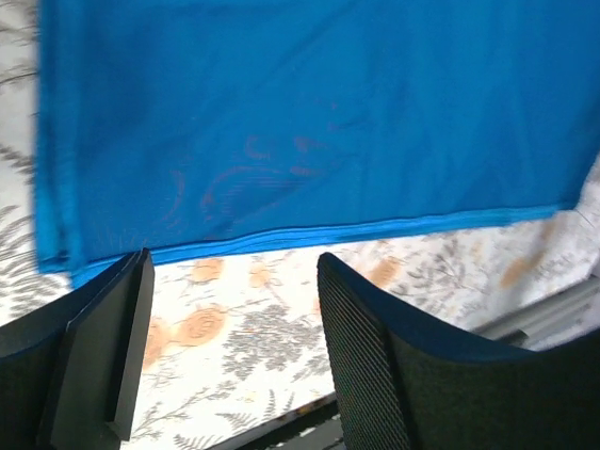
Along the gripper's pointing direction, the blue cloth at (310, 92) lies ahead of the fingertips by 100 millimetres.
To reach the blue cloth, the hand has to go right.
